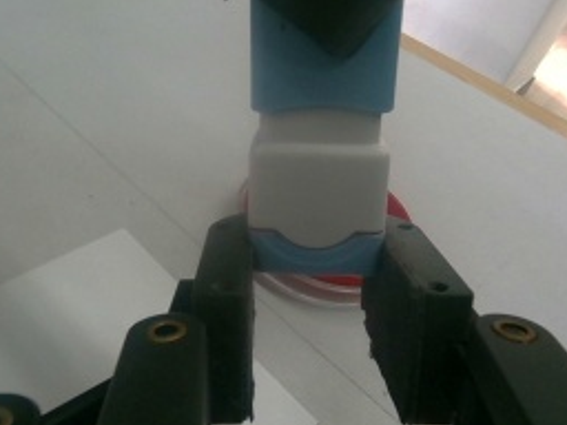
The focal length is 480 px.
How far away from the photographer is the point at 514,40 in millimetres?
1507

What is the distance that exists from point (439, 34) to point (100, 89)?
1566 millimetres

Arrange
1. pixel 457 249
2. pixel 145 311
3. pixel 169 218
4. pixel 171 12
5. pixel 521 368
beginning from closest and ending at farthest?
1. pixel 521 368
2. pixel 145 311
3. pixel 169 218
4. pixel 457 249
5. pixel 171 12

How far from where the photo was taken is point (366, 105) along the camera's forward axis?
0.261 feet

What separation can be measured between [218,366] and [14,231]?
0.460 feet

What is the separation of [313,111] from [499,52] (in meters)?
1.68

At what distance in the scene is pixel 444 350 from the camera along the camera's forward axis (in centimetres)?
7.3

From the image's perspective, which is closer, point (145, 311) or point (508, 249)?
point (145, 311)

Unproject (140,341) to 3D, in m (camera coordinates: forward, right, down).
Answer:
(0.064, -0.019, 0.018)

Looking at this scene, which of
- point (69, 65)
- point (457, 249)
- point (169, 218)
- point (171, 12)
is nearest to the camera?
point (169, 218)

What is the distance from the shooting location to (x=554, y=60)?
2529mm

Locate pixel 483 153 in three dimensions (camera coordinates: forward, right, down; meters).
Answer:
(0.314, 0.128, -0.037)

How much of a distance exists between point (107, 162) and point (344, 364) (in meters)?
0.14

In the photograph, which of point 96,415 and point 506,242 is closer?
point 96,415

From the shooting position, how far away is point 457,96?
37.0 cm

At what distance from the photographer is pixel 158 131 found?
0.800 feet

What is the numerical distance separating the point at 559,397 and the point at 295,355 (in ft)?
0.39

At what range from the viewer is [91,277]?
170mm

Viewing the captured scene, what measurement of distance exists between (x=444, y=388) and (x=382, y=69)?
5.1 centimetres

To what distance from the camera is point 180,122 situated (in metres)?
0.25

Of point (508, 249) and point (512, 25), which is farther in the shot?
point (512, 25)

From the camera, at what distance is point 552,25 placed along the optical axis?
1603mm

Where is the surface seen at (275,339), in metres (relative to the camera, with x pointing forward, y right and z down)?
(0.171, -0.003, 0.046)
